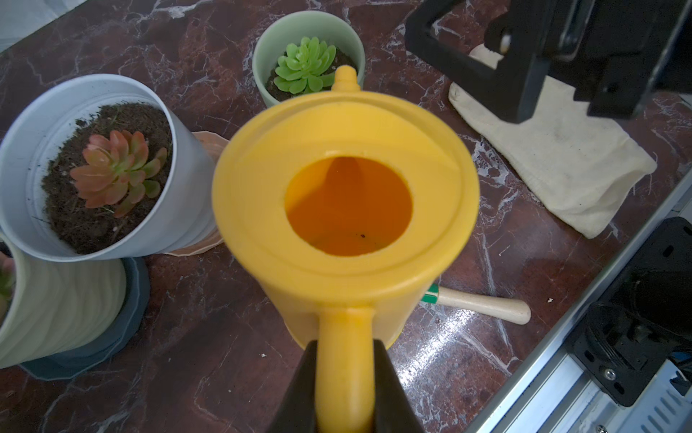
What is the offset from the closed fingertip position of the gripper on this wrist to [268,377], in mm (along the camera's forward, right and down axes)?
(154, -78, 105)

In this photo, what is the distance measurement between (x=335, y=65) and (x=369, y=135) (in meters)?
0.18

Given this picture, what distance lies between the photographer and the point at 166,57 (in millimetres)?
332

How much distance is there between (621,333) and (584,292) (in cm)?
4.2

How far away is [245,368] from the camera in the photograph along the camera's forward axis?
25.1 cm

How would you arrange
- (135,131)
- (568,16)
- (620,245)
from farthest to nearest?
(620,245), (135,131), (568,16)

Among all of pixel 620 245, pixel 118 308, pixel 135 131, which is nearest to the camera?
pixel 135 131

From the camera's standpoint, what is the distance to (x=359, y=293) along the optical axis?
6.1 cm

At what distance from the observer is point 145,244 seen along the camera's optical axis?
0.18 meters

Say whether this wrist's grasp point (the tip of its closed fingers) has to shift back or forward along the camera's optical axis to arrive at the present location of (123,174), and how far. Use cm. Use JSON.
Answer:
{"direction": "forward", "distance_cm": 8.7}

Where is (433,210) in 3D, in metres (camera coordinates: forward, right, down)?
(0.077, 0.028, -0.001)

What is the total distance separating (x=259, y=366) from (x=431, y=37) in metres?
0.30

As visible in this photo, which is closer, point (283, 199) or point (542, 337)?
point (283, 199)

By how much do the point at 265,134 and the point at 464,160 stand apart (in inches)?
2.83

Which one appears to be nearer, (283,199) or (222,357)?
(283,199)

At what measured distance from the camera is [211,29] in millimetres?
342

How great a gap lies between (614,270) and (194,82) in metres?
0.55

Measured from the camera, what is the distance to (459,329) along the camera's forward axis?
259 millimetres

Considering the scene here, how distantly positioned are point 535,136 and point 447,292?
0.22 m

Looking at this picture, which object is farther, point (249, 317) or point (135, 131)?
point (249, 317)

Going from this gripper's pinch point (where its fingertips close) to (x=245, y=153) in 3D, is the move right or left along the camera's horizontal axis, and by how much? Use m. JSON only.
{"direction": "left", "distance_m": 0.035}

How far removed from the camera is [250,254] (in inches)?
2.62

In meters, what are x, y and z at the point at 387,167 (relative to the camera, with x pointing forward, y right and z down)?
(0.088, 0.015, -0.016)

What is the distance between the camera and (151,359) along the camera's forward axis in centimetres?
25.2

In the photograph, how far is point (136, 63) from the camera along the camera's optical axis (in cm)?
32.9

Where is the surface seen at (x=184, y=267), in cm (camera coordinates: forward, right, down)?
(27.2, -18.0, 5.5)

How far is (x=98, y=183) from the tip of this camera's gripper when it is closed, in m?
0.21
